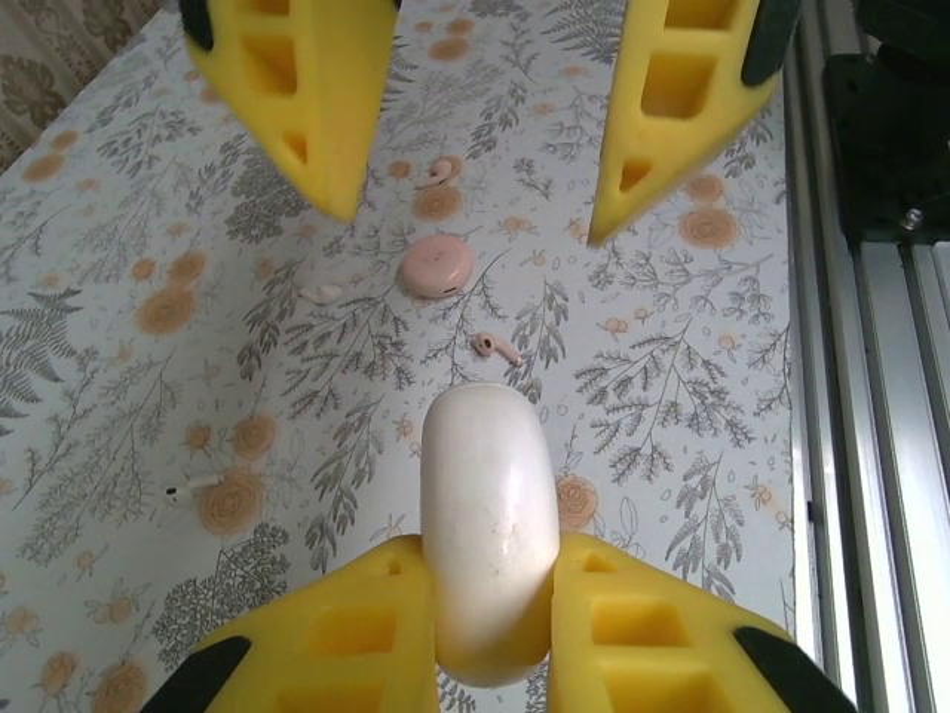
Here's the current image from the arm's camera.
Side to side, the width of the small round pinkish disc near (437, 268) is about 5.1 cm.
Side to side, the width of the charging case near (490, 528) is about 2.0 cm.
A ruler laid along the charging case near (490, 528) would read about 4.4 cm.
The depth at the aluminium rail near (876, 386) is 33.0 cm.
From where the picture was taken, the small round pinkish disc near (437, 268) is about 39.2 cm away.
